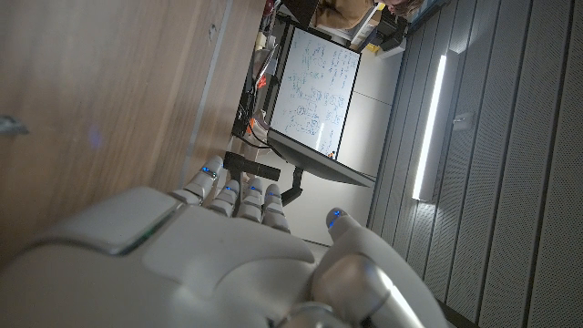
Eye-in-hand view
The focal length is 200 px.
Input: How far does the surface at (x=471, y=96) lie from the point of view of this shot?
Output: 1.54 m
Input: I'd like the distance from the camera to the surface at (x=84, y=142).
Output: 0.11 m
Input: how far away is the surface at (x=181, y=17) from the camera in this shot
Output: 0.16 m
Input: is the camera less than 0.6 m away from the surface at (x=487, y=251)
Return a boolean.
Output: False
